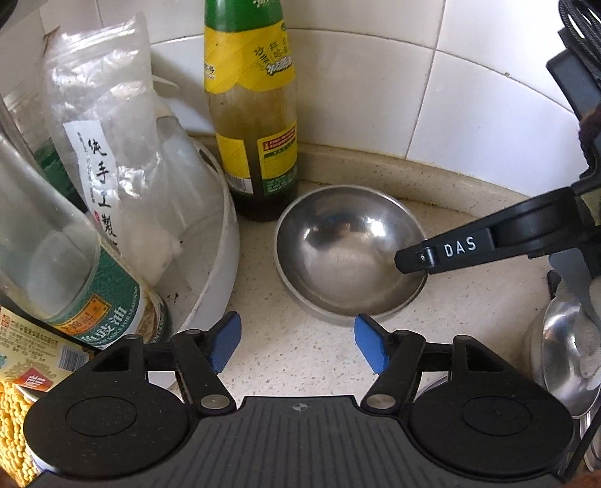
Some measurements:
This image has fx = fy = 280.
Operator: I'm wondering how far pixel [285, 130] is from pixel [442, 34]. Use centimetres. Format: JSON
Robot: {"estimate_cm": 15.2}
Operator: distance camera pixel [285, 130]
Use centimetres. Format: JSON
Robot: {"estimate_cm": 19.4}
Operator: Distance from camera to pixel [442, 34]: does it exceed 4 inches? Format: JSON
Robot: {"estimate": true}
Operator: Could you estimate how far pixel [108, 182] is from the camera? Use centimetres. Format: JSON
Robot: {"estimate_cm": 13.8}
